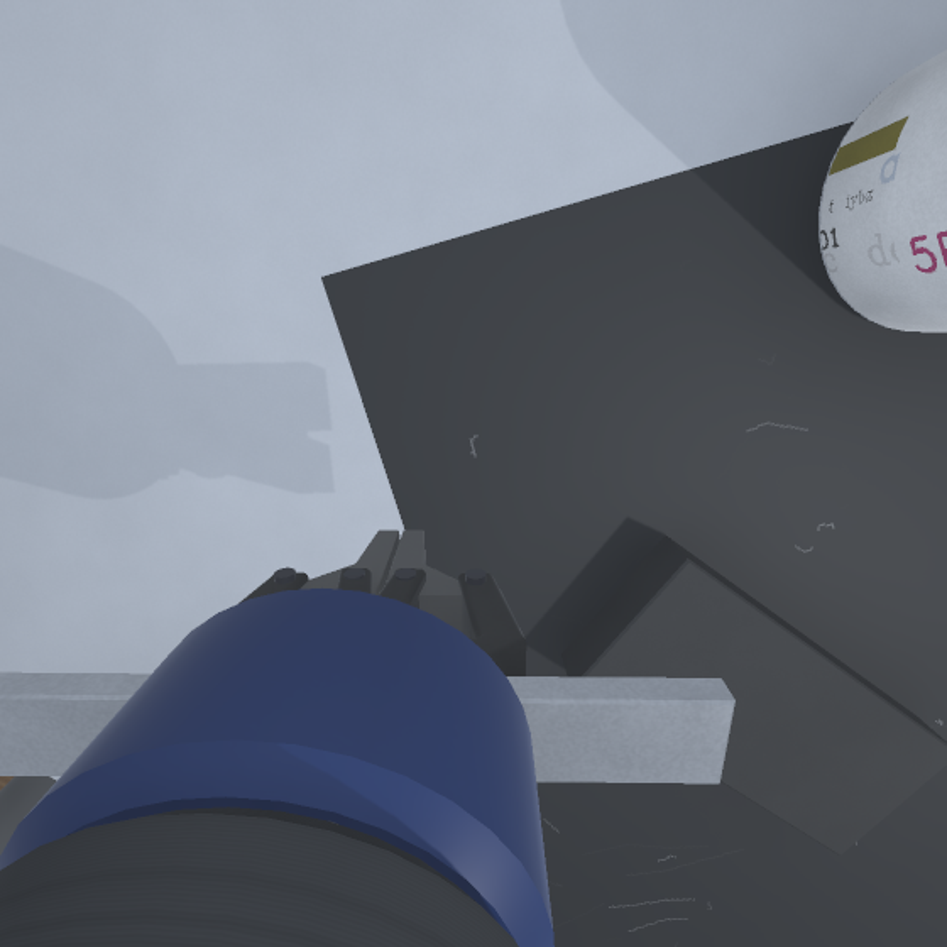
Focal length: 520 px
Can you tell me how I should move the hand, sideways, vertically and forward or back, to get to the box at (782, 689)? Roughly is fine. 0.13 m to the right; 0.06 m down; 0.02 m forward.
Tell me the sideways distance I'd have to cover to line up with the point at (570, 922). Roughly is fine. 0.06 m to the right.
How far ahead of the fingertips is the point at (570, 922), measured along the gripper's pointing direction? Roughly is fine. 0.03 m.
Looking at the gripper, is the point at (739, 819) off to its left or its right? Right.
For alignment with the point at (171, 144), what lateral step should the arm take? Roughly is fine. 0.07 m to the left.
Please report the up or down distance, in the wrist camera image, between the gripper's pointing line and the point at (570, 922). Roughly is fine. 0.20 m down.
